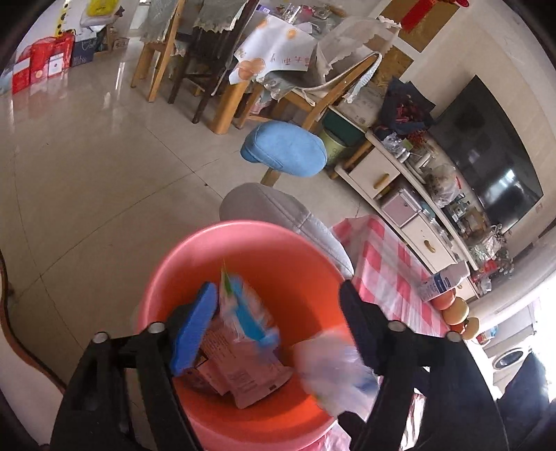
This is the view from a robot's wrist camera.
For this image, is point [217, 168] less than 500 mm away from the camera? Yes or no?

no

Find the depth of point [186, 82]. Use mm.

1362 mm

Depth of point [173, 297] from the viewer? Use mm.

166 mm

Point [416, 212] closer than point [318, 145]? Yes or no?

no

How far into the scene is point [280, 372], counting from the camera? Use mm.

238 mm

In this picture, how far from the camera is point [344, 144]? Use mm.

1360 mm

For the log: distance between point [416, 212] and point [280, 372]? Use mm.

1411 mm

